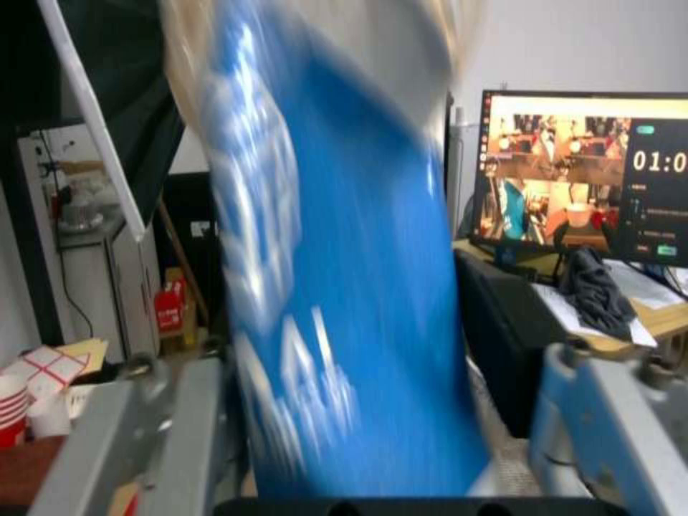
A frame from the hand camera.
| which nearer point <566, 229> vs point <99, 284> | Point <566, 229> |
| depth of point <503, 137> | 43.5 in |
| viewer distance to point <604, 129> | 40.4 in |
| viewer distance to point <507, 246> | 46.0 in |
